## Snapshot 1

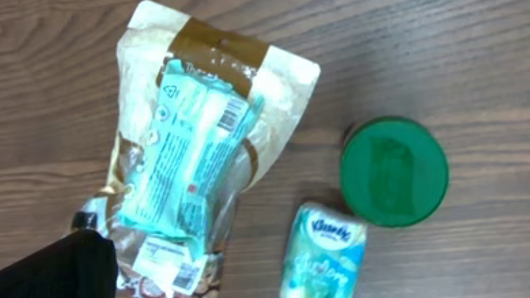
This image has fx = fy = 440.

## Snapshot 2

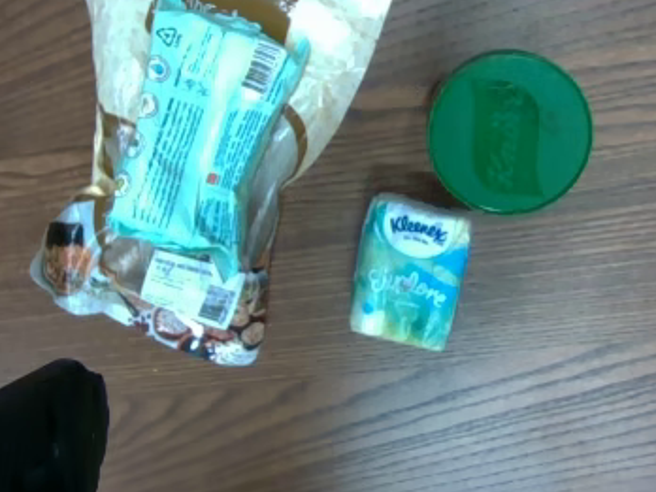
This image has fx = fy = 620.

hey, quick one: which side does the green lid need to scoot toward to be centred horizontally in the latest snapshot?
Left.
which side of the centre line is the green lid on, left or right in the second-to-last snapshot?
Right.
